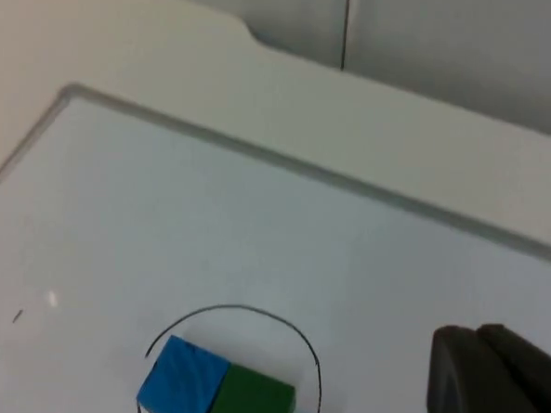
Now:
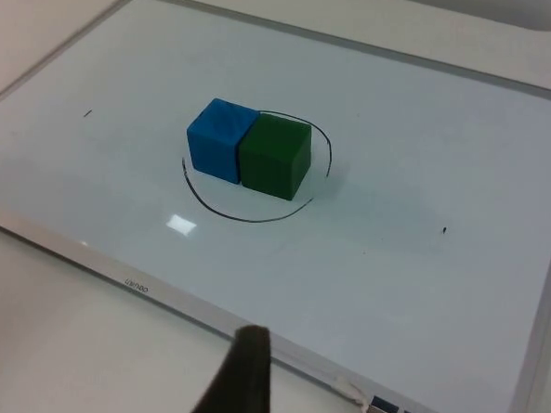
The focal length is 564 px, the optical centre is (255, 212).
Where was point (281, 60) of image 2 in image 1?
[254, 215]
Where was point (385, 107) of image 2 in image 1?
[384, 296]
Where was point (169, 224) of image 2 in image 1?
out of view
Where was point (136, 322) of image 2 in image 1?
out of view
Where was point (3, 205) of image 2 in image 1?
out of view
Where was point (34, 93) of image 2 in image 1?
out of view
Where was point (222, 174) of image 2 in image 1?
out of view
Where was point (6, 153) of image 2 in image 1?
out of view
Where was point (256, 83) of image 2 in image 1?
[225, 255]
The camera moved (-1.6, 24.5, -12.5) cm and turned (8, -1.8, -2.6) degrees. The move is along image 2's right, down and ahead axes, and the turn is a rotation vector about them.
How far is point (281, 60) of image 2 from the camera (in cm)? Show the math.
Match in image 1: (254, 215)
Lens distortion: small
Corrected for the turn = (254, 215) rotated by (-8, 1.8, 2.6) degrees = (270, 295)
Parallax in y = 295 − 60 = 235 px
Pixels from centre = 295 − 212 = 83 px
Depth = (focal length × move down − pixels from centre × move ahead) / parallax = (564 × 24.5 − 83 × (-12.5)) / 235 = (13818 − (-1037.5)) / 235 = 14855.5 / 235 = 63.2 cm
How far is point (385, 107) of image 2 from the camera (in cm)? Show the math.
Match in image 1: (384, 296)
Lens distortion: small
Corrected for the turn = (384, 296) rotated by (-8, 1.8, 2.6) degrees = (401, 386)
Parallax in y = 386 − 107 = 279 px
Pixels from centre = 386 − 212 = 174 px
Depth = (focal length × move down − pixels from centre × move ahead) / parallax = (564 × 24.5 − 174 × (-12.5)) / 279 = (13818 − (-2175)) / 279 = 15993 / 279 = 57.3 cm
